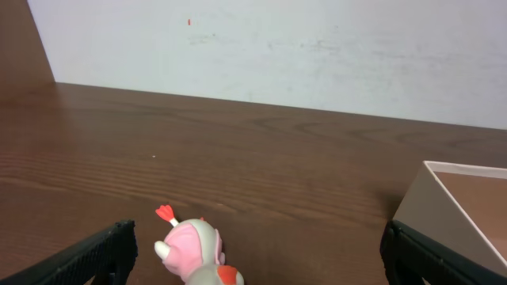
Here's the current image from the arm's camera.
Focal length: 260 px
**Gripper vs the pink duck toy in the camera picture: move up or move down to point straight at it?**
Down

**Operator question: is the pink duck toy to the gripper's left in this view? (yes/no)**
Yes

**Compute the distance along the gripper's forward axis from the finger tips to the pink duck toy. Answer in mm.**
86 mm

